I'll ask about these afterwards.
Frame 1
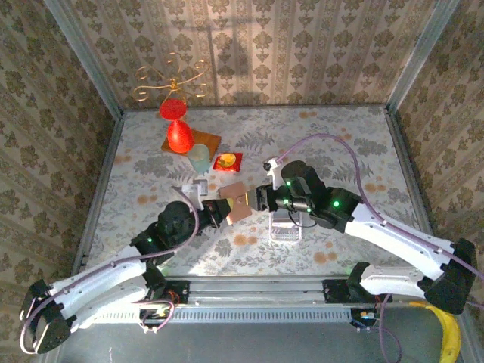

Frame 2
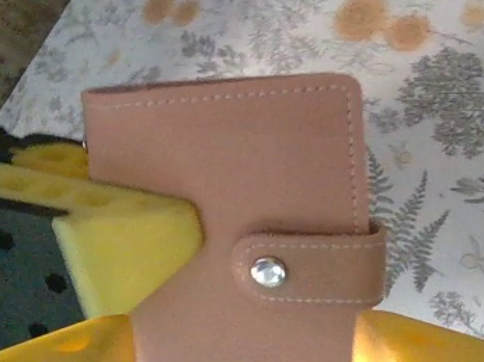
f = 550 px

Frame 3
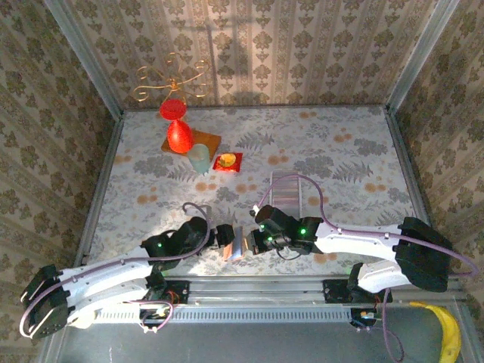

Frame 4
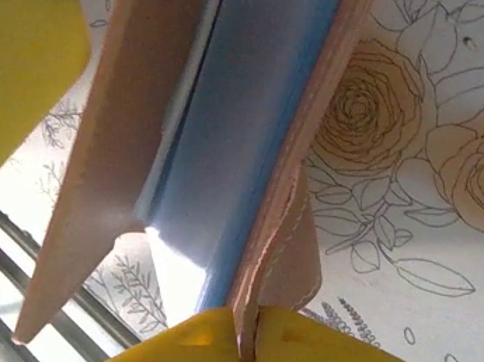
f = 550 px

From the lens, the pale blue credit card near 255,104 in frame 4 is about 11.3 cm away.
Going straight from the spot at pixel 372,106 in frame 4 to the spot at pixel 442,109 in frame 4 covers 1.9 cm.
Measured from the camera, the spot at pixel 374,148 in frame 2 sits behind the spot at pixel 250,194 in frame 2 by 20.7 cm.
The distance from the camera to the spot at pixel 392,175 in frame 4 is 15.1 cm.
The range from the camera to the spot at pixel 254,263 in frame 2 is 15.1 cm.
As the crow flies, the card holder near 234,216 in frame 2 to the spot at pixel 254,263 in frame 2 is 1.3 cm.
